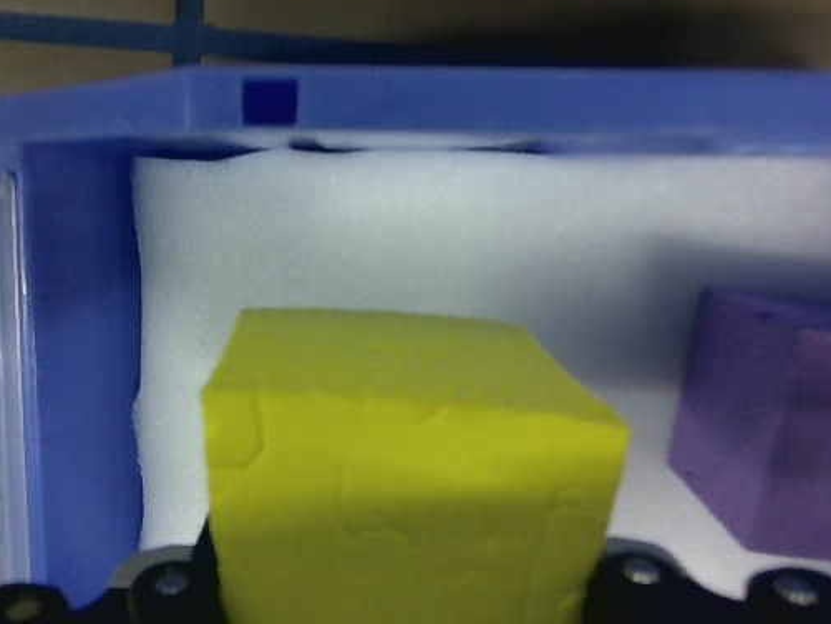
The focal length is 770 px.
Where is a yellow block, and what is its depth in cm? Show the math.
Location: (407, 465)
Endpoints: (208, 467), (622, 467)
Apparent span = 622 - 208 = 414 px
True span ≈ 5.8 cm
Distance from the camera = focal length * true span / apparent span = 770 * 5.8 / 414 = 10.8 cm
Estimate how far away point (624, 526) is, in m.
0.255
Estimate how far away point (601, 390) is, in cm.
25.1
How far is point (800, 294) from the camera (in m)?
0.243
